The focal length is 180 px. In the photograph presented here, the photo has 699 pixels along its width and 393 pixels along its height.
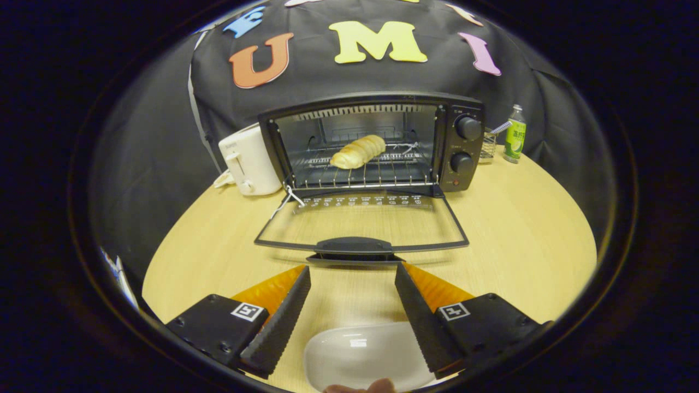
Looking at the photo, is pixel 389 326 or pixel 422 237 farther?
pixel 422 237

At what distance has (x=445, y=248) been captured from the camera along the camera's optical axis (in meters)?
0.168

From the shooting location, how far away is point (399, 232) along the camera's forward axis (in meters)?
0.227

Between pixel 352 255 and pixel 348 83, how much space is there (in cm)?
59.8

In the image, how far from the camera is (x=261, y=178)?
30.7 centimetres

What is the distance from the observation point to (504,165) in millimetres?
336

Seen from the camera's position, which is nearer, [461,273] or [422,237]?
[461,273]

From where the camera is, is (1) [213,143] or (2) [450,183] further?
(1) [213,143]

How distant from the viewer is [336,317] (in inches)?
5.81

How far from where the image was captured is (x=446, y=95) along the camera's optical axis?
6.24 inches

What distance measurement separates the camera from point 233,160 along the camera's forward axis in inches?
10.70

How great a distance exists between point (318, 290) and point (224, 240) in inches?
8.39

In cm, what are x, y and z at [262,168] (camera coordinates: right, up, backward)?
(-16.9, 7.5, -29.5)

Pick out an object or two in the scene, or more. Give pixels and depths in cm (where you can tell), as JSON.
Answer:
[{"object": "green-labelled bottle", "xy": [514, 135]}, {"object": "wire rack", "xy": [377, 172]}, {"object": "white dish", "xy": [363, 355]}, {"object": "pale bread roll", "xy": [359, 151], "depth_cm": 26.3}, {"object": "wooden table", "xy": [519, 240]}]

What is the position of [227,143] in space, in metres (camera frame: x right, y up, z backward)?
(-0.236, 0.128, -0.254)

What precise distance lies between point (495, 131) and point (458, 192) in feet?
0.758

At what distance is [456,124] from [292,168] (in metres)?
0.258

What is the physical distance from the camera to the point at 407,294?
10.5 cm
